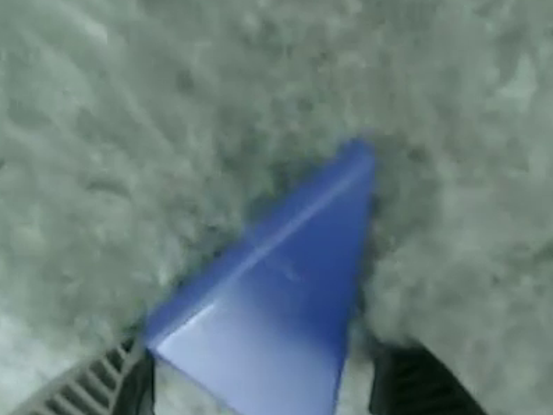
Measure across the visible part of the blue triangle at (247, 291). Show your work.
Real size ≈ 2.7 cm
Opposite edges: (191, 281), (351, 310)
Apparent size = sqrt((351 - 191)^2 + (310 - 281)^2) = 163 px
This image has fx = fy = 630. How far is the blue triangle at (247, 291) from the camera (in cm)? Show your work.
Depth = focal length * real size / apparent size = 630 * 2.7 / 163 = 10.4 cm
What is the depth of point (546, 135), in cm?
10.1
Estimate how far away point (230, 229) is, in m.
0.10
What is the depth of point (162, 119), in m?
0.09
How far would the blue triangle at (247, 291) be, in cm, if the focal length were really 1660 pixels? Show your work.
Depth = focal length * real size / apparent size = 1660 * 2.7 / 163 = 27.5 cm
